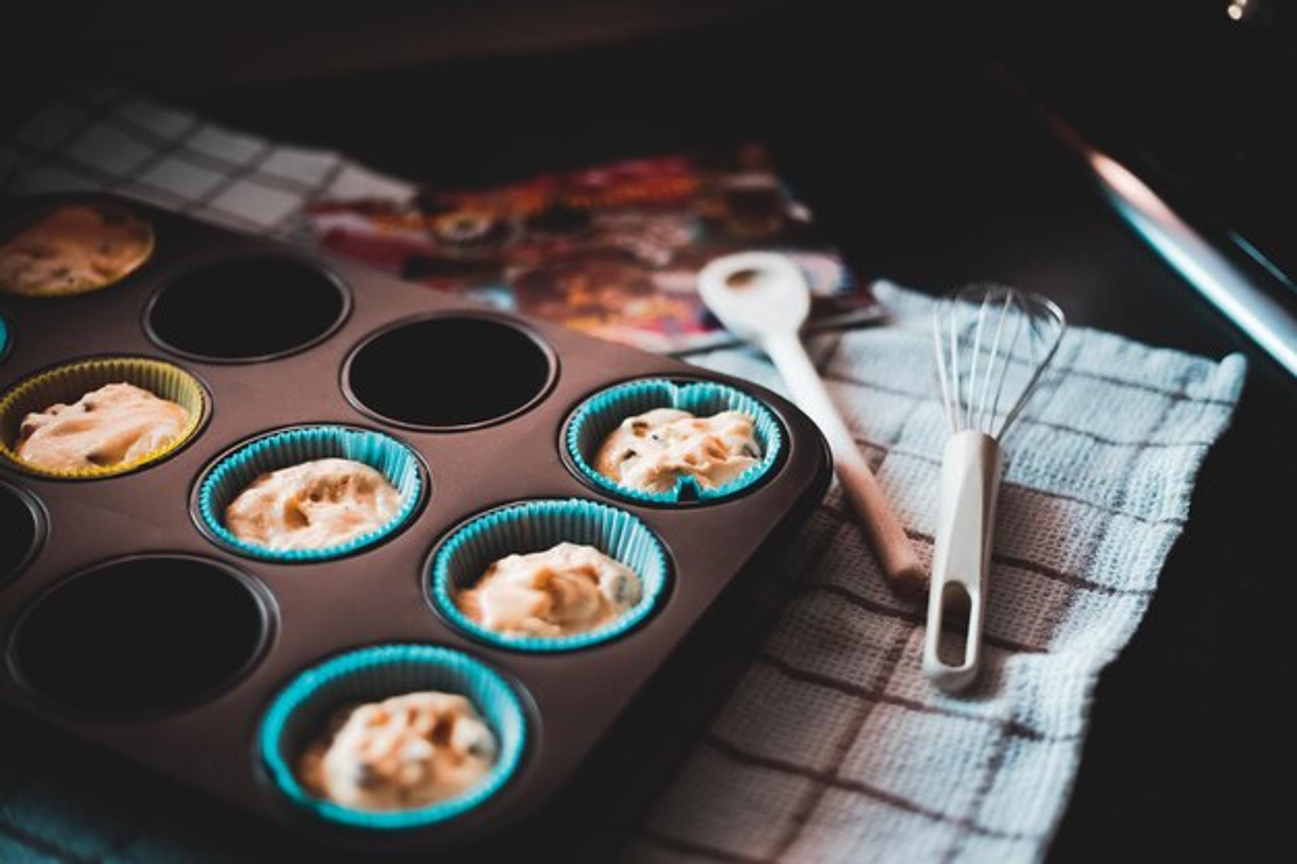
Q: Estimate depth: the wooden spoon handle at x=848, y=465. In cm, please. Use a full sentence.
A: In this image, the depth of the wooden spoon handle at x=848, y=465 is roughly 70.5 cm.
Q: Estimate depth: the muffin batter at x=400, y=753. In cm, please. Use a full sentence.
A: In this image, the depth of the muffin batter at x=400, y=753 is roughly 57.3 cm.
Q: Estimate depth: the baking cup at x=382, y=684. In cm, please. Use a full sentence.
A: In this image, the depth of the baking cup at x=382, y=684 is roughly 60.1 cm.
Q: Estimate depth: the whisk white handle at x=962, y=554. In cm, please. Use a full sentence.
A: In this image, the depth of the whisk white handle at x=962, y=554 is roughly 65.2 cm.
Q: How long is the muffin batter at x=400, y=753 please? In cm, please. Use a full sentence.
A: Tip to tip, the muffin batter at x=400, y=753 measures about 5.4 cm.
